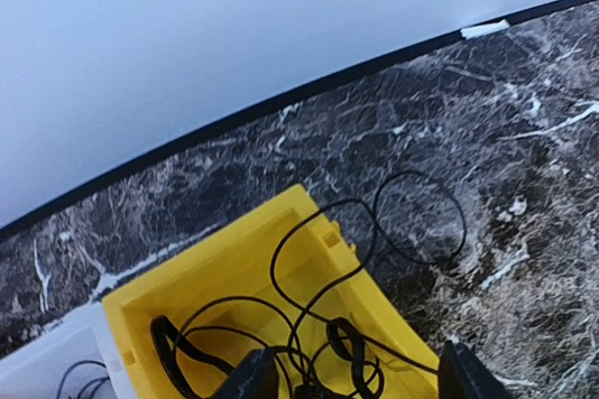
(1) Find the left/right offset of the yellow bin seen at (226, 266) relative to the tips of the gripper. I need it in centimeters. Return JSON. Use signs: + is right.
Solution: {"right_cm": -6.5}
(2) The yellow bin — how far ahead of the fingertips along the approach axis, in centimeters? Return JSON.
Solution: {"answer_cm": 8.3}
